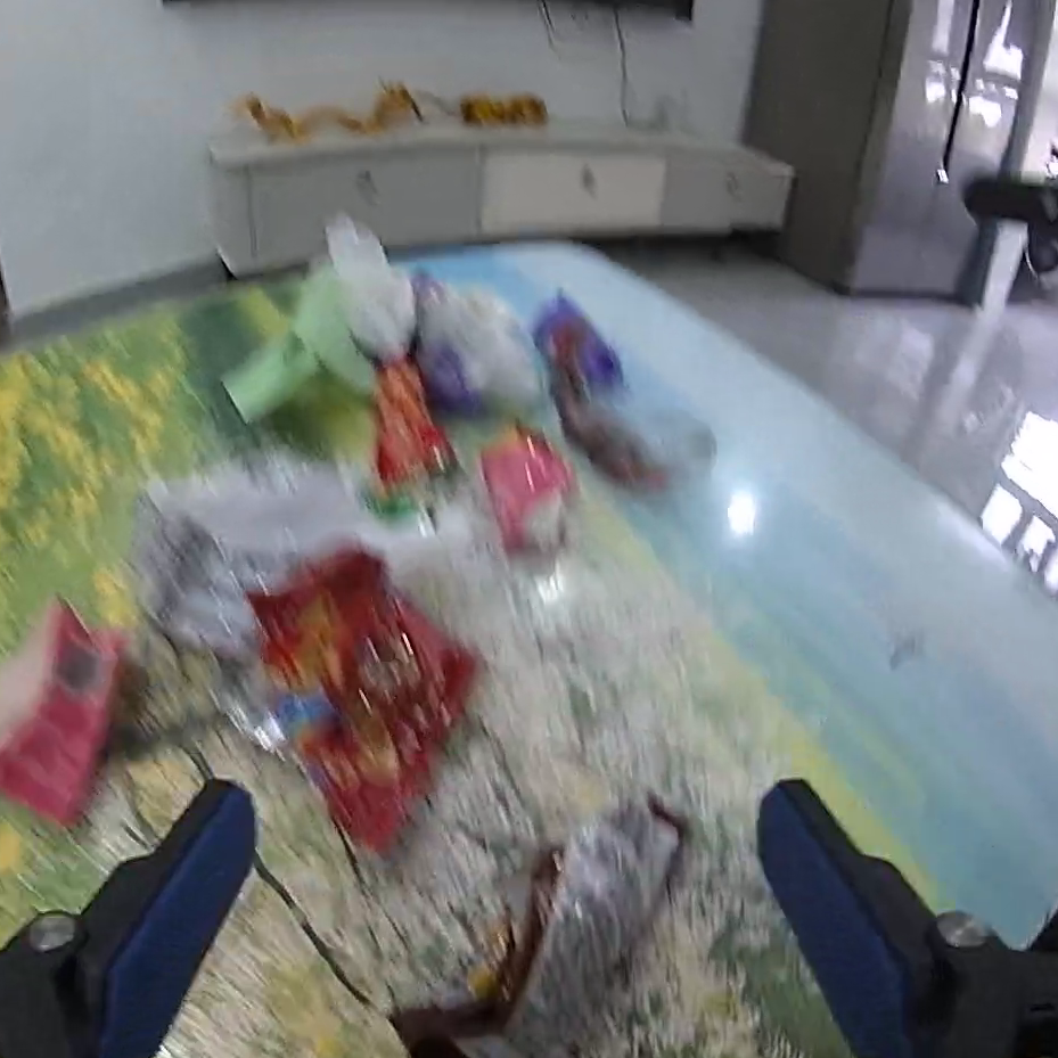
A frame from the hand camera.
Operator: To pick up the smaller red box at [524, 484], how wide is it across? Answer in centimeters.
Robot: about 3.6 centimeters
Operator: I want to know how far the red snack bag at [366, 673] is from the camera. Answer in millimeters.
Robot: about 196 millimeters
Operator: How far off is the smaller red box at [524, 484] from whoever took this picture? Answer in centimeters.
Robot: about 27.9 centimeters
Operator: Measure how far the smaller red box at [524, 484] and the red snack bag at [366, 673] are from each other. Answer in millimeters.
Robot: about 116 millimeters
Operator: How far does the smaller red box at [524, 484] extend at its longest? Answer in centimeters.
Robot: about 5.4 centimeters
